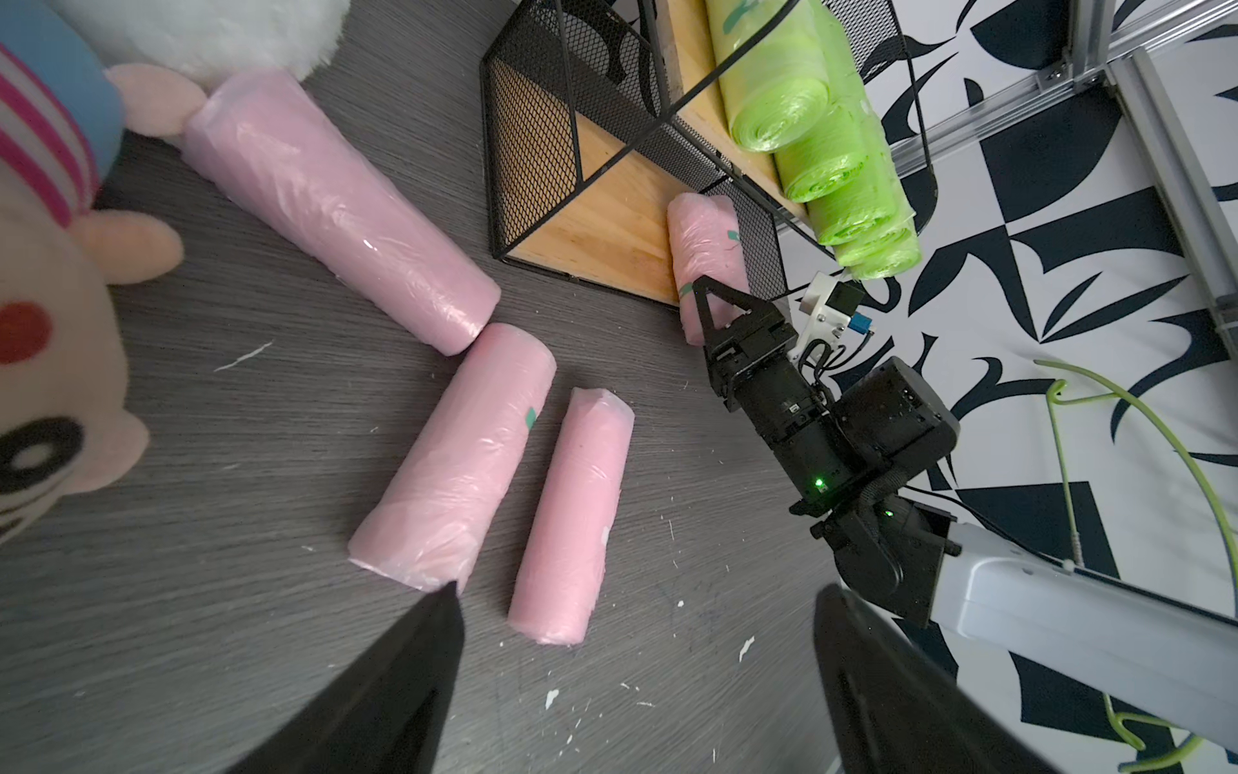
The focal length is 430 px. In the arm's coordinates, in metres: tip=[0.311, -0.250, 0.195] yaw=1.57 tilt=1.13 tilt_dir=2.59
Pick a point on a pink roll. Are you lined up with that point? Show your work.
Pink roll: pixel (264, 143)
Going straight down, the gripper lands at: (352, 595)
Gap right in the image ~ -0.086 m
Gap up in the image ~ 0.160 m
Image right, in the arm's axes = (cos(yaw), sin(yaw)) = (cos(1.57), sin(1.57)) = (0.001, 1.000)
Image up, in the arm's axes = (-sin(yaw), cos(yaw)) = (-1.000, 0.001)
Move = gap right * image right + gap up * image up = -0.086 * (0.001, 1.000) + 0.160 * (-1.000, 0.001) = (-0.160, -0.086) m
New position = tip + move = (0.311, -0.250) + (-0.160, -0.086) = (0.151, -0.336) m
Length of the move = sqrt((-0.160)**2 + (-0.086)**2) = 0.182 m
Lined up (within 0.02 m)? 0.182 >= 0.02, so no
